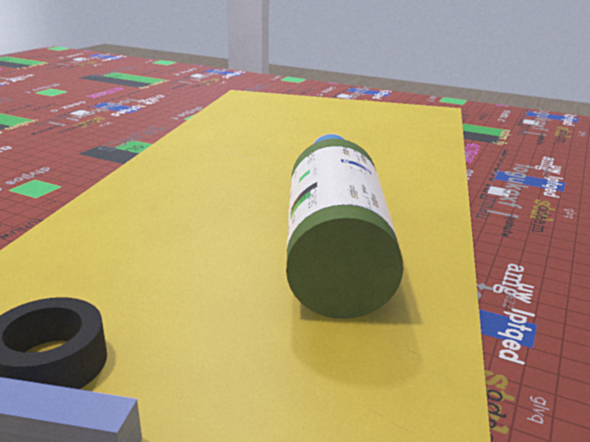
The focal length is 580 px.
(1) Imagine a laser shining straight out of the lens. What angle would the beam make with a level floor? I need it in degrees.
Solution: 26 deg
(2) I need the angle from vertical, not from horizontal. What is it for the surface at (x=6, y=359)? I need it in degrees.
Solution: 89 deg
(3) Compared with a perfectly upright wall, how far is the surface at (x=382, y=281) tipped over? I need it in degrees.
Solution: 0 deg
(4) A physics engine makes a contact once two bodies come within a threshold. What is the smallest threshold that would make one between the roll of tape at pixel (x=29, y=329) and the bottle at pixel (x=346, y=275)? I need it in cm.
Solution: 8.6 cm
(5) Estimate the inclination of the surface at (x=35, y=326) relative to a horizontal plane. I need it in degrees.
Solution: 90 deg
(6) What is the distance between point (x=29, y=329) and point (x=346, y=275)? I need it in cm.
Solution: 14.8 cm
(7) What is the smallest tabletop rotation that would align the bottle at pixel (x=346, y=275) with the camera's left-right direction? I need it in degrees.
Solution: 89 deg
